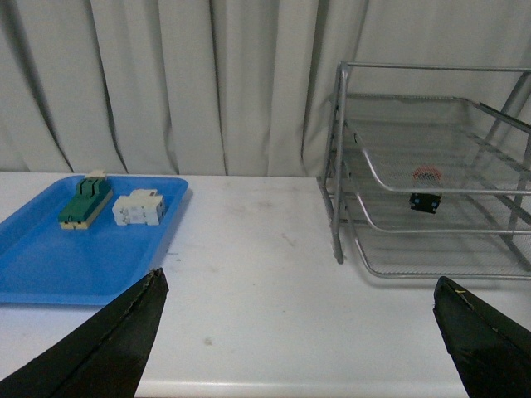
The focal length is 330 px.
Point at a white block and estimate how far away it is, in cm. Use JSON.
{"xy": [138, 207], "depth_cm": 55.6}
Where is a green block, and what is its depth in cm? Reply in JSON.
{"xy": [85, 202], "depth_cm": 57.6}
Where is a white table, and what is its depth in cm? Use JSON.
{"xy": [250, 274], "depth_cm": 47.5}
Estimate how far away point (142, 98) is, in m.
0.641
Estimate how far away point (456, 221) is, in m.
0.589
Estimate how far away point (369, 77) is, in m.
0.622
